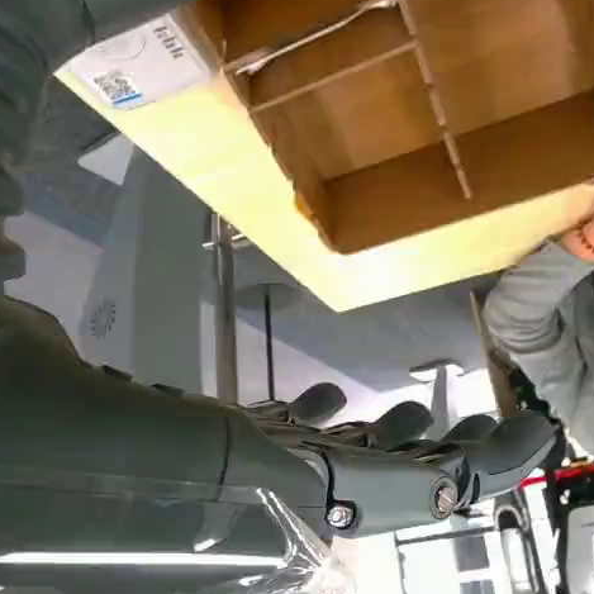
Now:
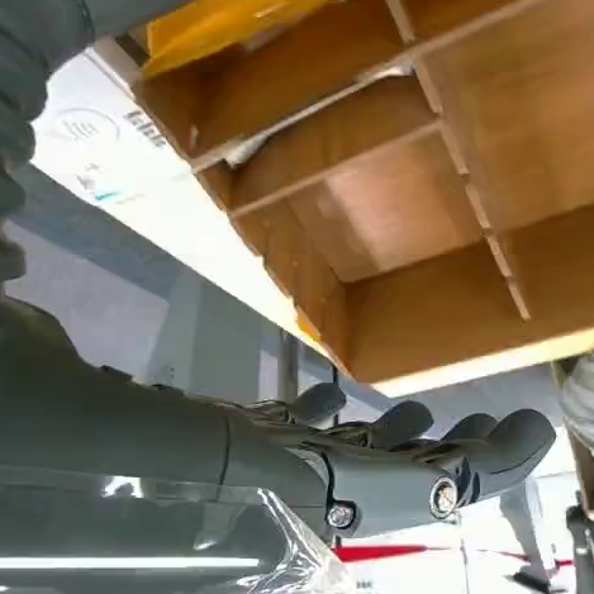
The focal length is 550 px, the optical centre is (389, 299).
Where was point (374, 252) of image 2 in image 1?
[350, 153]
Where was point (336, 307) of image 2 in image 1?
[321, 194]
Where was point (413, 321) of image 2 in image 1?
[382, 205]
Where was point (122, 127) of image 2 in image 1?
[149, 40]
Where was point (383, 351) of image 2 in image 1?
[358, 228]
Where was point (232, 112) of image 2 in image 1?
[255, 28]
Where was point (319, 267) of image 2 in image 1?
[307, 163]
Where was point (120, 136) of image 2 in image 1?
[145, 49]
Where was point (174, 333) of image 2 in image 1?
[112, 270]
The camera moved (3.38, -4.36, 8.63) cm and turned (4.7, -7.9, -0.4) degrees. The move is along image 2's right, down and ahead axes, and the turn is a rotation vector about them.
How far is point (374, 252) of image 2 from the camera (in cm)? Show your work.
Match in image 1: (350, 153)
Lens distortion: small
Without the rotation = (350, 153) rotated by (-4.7, 7.9, 0.4) degrees = (427, 200)
Parallax in x = 427 - 374 = 53 px
Pixels from centre = 427 - 389 = 38 px
Depth = (focal length * move right - pixels from centre * move ahead) / parallax = (550 * 3.38 - 38 * 8.63) / 53 = (1859 - 327.94) / 53 = 1531.06 / 53 = 28.9 cm
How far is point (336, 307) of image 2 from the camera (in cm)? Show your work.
Match in image 1: (321, 194)
Lens distortion: small
Without the rotation = (321, 194) rotated by (-4.7, 7.9, 0.4) degrees = (398, 241)
Parallax in y = 241 - 307 = -66 px
Pixels from centre = 241 - 299 = -58 px
Depth = (focal length * move down - pixels from centre * move ahead) / parallax = (550 * (-4.36) - (-58) * 8.63) / (-66) = (-2398 - (-500.54)) / (-66) = -1897.46 / (-66) = 28.7 cm
